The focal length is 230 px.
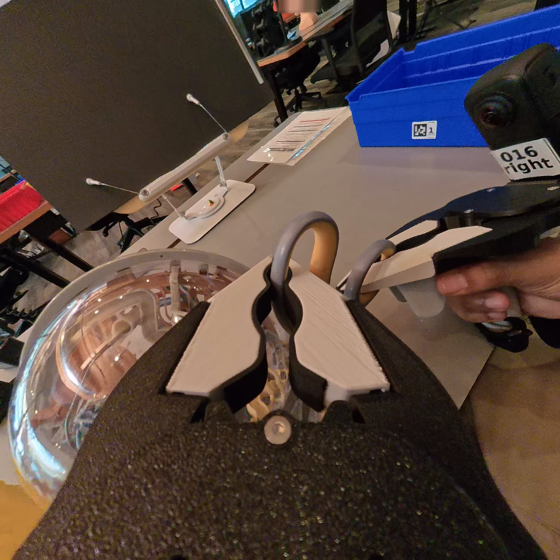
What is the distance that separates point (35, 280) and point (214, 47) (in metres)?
3.777

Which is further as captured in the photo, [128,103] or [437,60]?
[437,60]

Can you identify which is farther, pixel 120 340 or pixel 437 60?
pixel 437 60

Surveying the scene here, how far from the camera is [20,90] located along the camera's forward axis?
1.192 feet

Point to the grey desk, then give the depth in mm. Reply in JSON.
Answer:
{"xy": [348, 194], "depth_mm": 439}

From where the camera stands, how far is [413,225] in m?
0.209

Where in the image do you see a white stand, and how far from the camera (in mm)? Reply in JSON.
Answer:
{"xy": [212, 200], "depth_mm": 621}

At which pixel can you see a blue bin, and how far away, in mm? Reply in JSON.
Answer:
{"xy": [424, 75], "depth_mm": 511}

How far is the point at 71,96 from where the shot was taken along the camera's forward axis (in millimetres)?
383

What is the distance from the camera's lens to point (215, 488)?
1.71 inches

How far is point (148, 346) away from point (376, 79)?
63.9cm

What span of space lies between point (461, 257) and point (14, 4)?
2.176ft

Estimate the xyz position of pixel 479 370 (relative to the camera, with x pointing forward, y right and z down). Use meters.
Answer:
(0.211, 0.179, 0.082)

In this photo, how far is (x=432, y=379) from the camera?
0.067m

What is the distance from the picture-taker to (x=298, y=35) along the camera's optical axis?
2.074 meters

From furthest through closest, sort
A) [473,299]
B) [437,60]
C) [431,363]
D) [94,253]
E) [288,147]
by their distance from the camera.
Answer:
[94,253] > [288,147] > [437,60] > [431,363] > [473,299]

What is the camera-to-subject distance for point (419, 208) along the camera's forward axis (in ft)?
1.160

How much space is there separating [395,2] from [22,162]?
280.31 inches

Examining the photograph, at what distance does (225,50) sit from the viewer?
44.0cm

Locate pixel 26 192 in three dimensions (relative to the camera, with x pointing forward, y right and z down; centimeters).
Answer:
(125.0, -135.0, -46.3)
